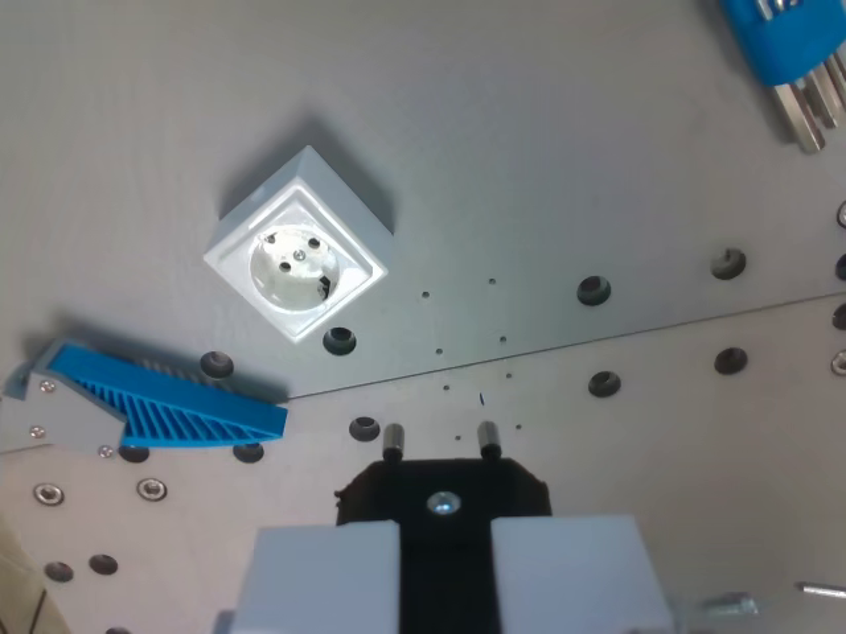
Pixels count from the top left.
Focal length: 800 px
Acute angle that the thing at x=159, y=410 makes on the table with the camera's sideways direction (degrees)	21
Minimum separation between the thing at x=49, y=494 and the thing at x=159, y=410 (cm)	9.2
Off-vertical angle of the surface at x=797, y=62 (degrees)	82
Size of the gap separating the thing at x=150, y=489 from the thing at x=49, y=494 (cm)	4.5
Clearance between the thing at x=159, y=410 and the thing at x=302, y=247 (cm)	7.0
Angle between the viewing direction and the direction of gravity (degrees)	29
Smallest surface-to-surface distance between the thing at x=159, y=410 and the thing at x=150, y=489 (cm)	6.1
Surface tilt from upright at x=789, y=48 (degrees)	79
